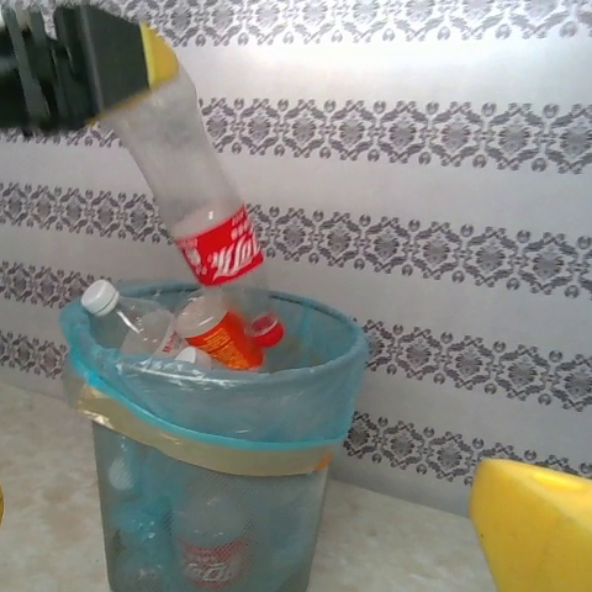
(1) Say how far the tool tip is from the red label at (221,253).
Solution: ~290 mm
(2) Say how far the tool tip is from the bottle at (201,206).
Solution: ~286 mm
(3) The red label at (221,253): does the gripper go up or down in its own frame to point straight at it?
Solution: down
